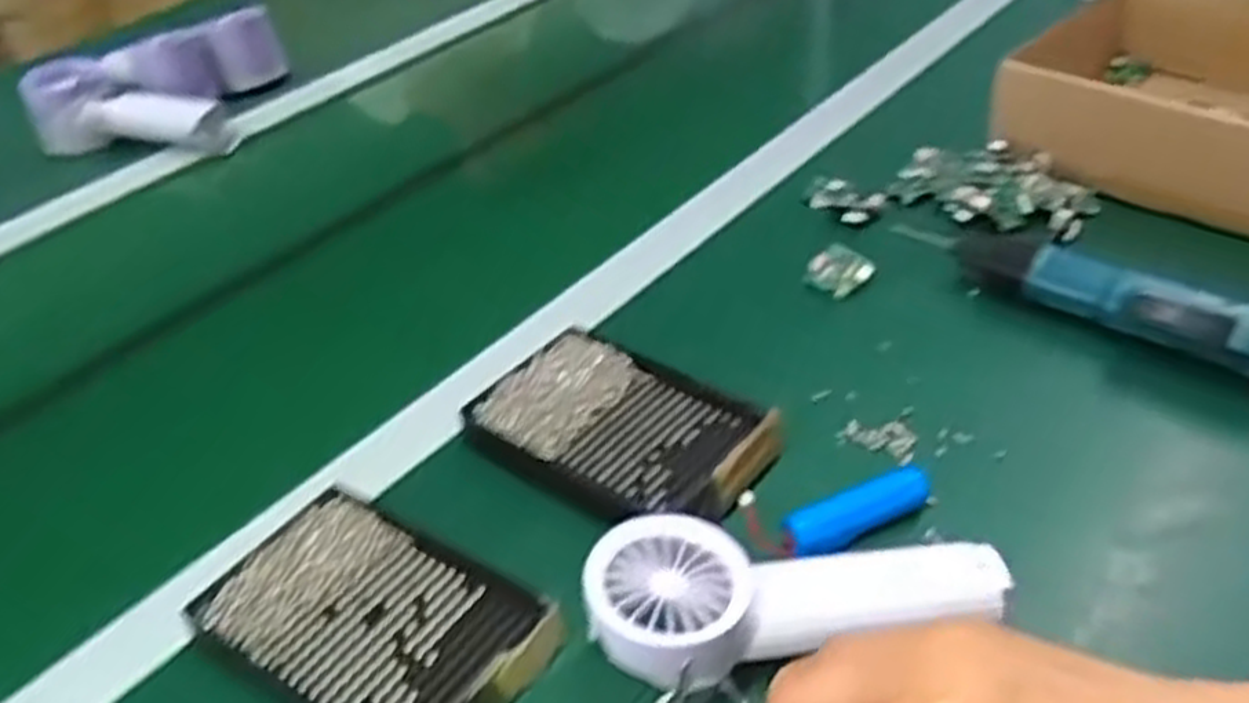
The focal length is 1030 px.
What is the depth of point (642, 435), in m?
0.505
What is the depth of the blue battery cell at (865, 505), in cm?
45.8
